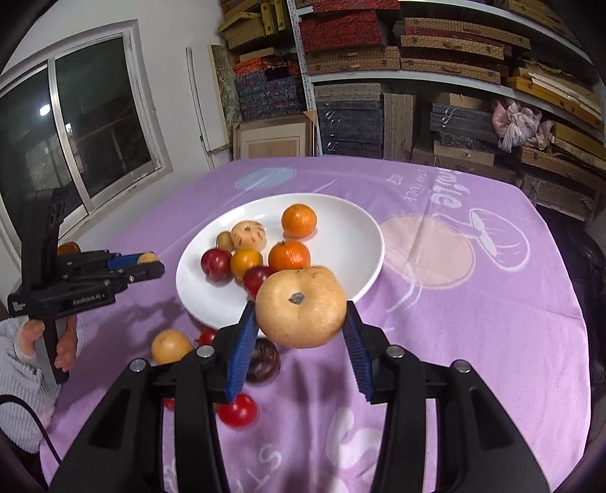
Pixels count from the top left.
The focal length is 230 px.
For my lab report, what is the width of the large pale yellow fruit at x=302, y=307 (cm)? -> 5 cm
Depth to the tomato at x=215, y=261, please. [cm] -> 26 cm
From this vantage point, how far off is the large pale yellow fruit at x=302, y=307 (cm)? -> 11 cm
